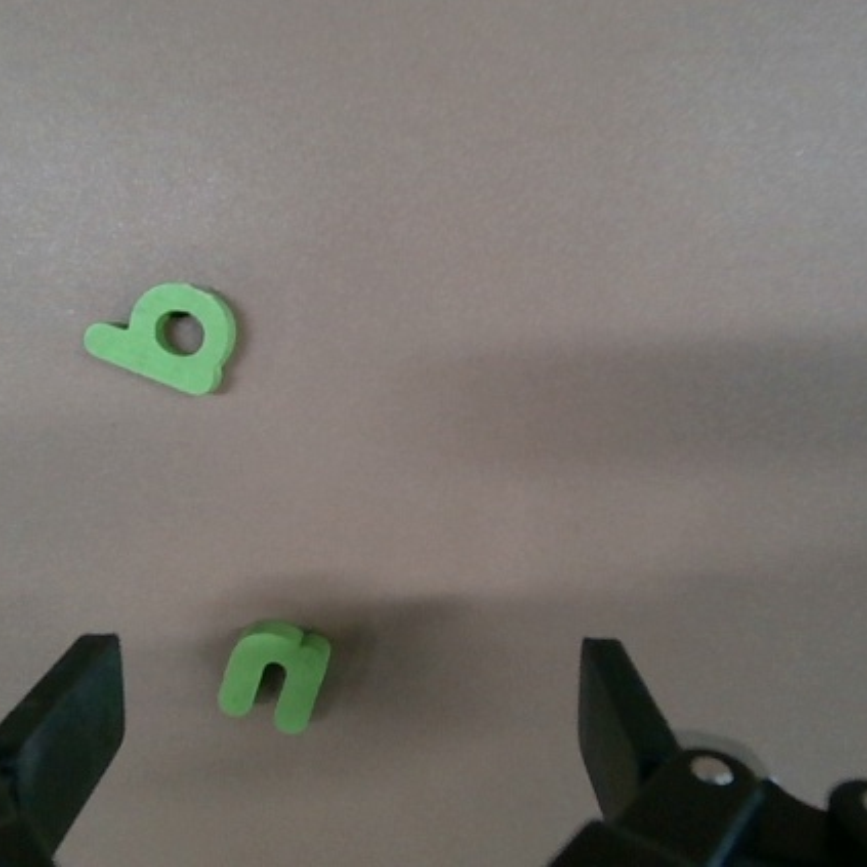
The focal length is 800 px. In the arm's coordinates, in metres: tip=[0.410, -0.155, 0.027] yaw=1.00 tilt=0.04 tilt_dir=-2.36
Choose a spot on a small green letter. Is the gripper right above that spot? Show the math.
Small green letter: pixel (273, 642)
Going straight down, the gripper lands at: (364, 618)
Gap right in the picture: about -0.022 m
Gap up in the picture: about -0.003 m
Picture right, in the arm's axes = (cos(yaw), sin(yaw)) = (cos(1.00), sin(1.00)) = (0.540, 0.841)
Picture up, in the arm's axes = (-sin(yaw), cos(yaw)) = (-0.841, 0.540)
Move = gap right * picture right + gap up * picture up = -0.022 * (0.540, 0.841) + (-0.003) * (-0.841, 0.540) = (-0.009, -0.020) m
Goal = tip + move = (0.410, -0.155) + (-0.009, -0.020) = (0.401, -0.175) m
Distance to move = sqrt((-0.009)^2 + (-0.020)^2) = 0.022 m
Lined up (within 0.02 m)? 0.022 >= 0.02, so no
